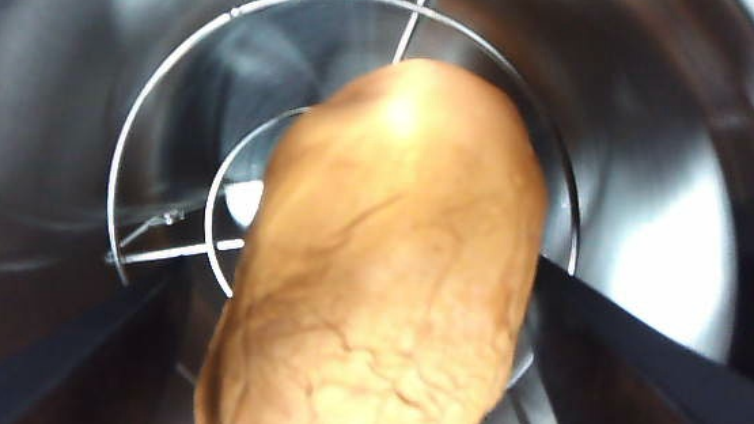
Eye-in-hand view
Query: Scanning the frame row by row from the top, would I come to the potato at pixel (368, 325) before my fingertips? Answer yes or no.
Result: no
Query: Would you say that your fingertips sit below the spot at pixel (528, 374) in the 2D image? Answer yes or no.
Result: no
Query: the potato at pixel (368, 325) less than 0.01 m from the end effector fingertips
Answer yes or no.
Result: no
